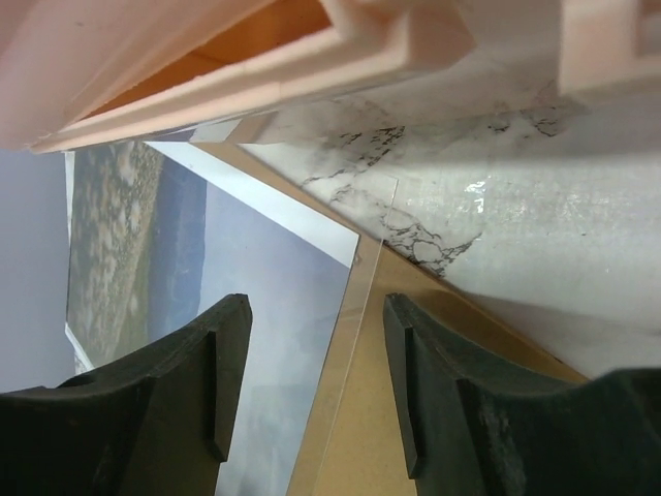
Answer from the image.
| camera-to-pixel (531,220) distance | 13.2 cm |
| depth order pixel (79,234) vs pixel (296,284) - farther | pixel (79,234) |
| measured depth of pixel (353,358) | 18.6 cm |
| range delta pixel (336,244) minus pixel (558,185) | 6.5 cm |
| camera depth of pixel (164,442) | 7.4 cm |
